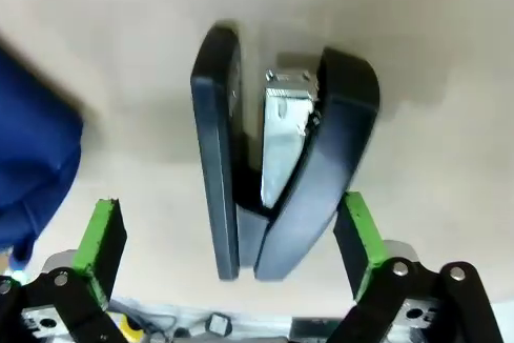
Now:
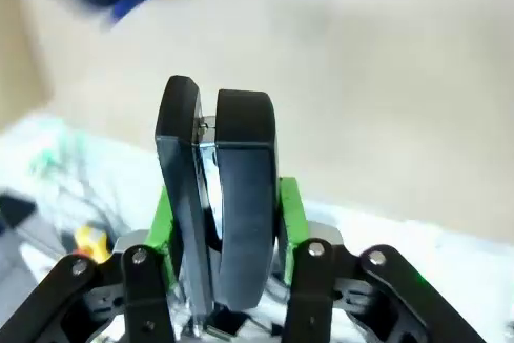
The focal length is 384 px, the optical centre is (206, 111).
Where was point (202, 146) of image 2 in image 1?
moved
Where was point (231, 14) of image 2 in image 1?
[152, 197]
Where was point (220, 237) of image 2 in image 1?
moved
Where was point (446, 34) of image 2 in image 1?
[450, 172]
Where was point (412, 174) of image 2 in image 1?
hidden
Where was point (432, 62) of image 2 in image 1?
[433, 201]
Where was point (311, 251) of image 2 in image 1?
on the gripper
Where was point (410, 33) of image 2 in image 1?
[399, 183]
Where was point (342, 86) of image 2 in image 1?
[318, 242]
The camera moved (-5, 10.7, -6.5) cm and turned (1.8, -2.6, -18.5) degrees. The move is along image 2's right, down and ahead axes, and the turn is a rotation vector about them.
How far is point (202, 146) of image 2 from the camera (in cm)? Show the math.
Same point in image 1: it moved, so can't triangulate
Estimated depth ≈ 11.4 cm
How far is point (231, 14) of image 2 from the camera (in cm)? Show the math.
Same point in image 1: (152, 197)
Lens distortion: small
Corrected for the turn = (152, 197) rotated by (-1.8, 2.6, 18.5) degrees = (143, 190)
Parallax in y = 190 - 14 = 176 px
Pixels from centre = 190 - 111 = 79 px
Depth = (focal length · move down - pixels from centre · move ahead) / parallax = (384 · 10.7 - 79 · (-6.5)) / 176 = (4108.8 - (-513.5)) / 176 = 4622.3 / 176 = 26.3 cm
